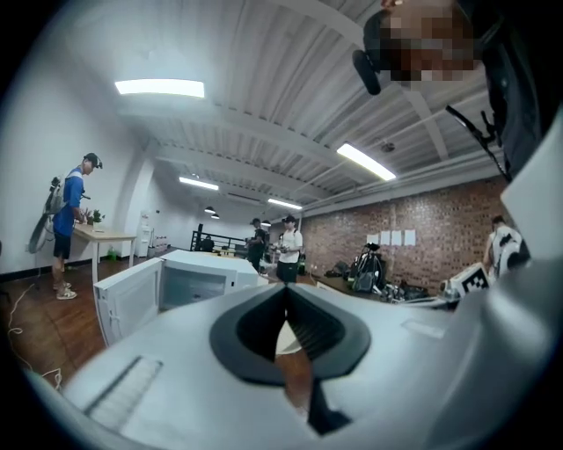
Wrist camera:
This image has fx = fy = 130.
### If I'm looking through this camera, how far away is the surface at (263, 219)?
18ft

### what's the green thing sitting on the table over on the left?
a small potted plant

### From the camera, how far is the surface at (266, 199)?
17ft

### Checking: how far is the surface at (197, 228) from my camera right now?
15ft

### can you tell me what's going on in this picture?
it's a wide fisheye view from a gripper in a big indoor room, with several people standing around, tables and equipment, and a brick wall on one side.

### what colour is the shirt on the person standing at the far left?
the shirt is blue.

